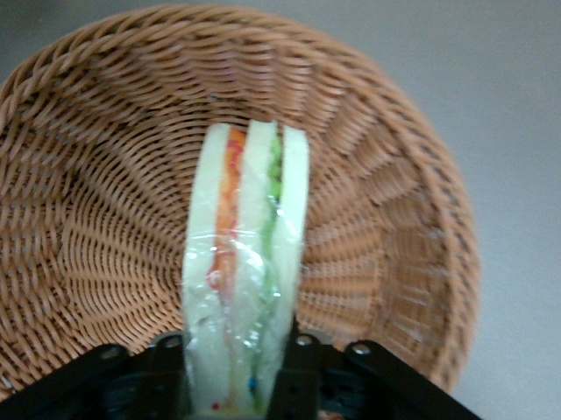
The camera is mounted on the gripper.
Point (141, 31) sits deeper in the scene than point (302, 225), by 2 centimetres.
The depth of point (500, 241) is 23 centimetres.
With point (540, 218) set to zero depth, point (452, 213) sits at -6 centimetres.
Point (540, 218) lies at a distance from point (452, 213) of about 10 centimetres.
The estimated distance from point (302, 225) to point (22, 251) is 19 centimetres.
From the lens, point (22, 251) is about 21 centimetres away.
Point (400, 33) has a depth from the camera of 21 centimetres.
